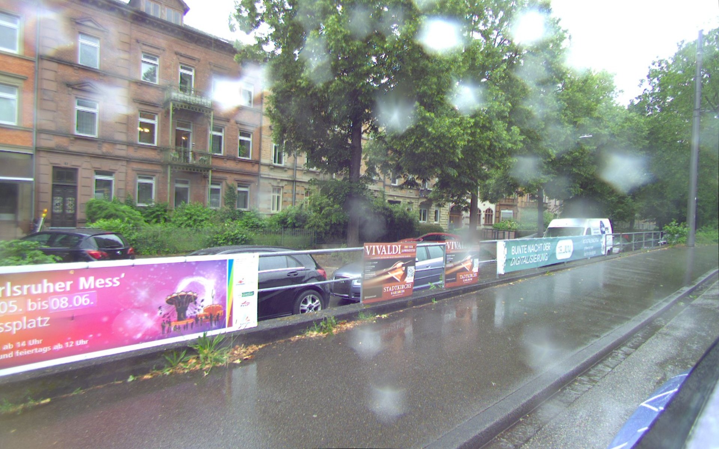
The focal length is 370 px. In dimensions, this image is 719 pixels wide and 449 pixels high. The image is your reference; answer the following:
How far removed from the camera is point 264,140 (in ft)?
90.8

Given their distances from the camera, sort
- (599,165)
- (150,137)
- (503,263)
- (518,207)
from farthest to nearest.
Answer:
(518,207) → (599,165) → (150,137) → (503,263)

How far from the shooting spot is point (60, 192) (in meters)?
19.8

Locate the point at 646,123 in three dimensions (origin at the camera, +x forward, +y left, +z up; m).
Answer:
(27.83, -21.88, 7.00)

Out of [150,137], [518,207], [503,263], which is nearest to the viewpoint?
[503,263]

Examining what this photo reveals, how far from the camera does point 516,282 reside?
26.0 ft

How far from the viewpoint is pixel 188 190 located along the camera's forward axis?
79.8 ft

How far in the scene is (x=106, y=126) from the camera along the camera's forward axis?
21.0 meters

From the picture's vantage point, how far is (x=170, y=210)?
2222cm

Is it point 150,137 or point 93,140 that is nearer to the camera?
point 93,140

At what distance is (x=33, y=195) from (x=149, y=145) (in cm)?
620

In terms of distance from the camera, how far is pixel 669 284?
8.18m

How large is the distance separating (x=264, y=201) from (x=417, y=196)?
1834cm

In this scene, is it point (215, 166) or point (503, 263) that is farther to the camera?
point (215, 166)

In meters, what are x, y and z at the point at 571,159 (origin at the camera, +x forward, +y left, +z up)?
(27.36, -15.93, 4.32)

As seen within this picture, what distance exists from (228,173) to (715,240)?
33.1 metres

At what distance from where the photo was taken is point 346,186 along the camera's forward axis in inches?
575

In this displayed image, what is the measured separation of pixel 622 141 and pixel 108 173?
35522 millimetres

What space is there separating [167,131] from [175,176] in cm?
273

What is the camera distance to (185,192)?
24.9m

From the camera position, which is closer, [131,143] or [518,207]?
[131,143]

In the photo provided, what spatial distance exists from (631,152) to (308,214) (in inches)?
962

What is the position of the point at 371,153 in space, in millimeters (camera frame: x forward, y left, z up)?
(25105, -1145, 4334)
